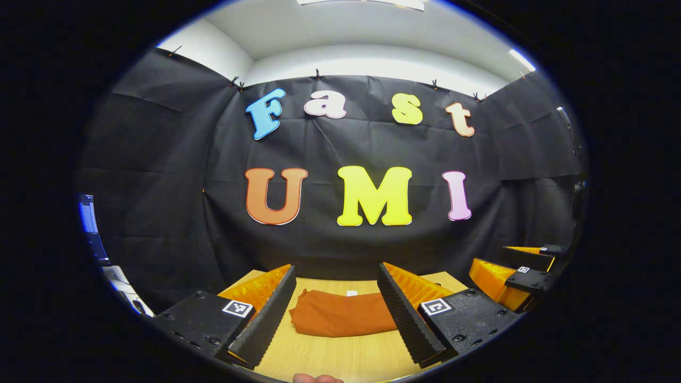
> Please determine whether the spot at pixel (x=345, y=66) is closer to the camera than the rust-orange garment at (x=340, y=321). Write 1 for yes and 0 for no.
0
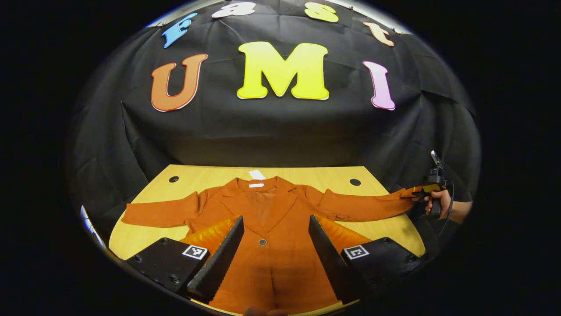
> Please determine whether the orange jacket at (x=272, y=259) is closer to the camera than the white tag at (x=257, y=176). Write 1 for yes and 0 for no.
1
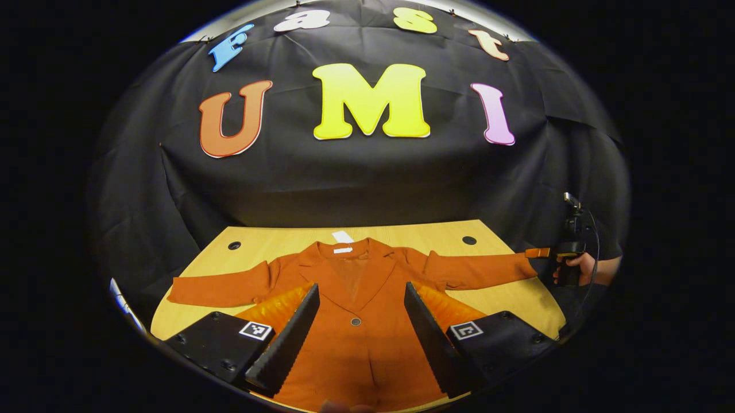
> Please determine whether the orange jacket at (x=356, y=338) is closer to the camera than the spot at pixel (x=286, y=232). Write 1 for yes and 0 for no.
1
